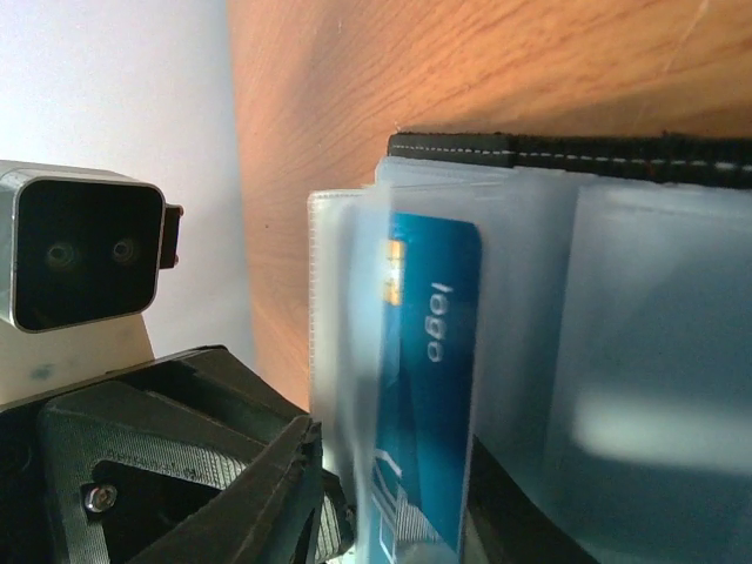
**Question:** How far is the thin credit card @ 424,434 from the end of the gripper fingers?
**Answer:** About 28 millimeters straight-line.

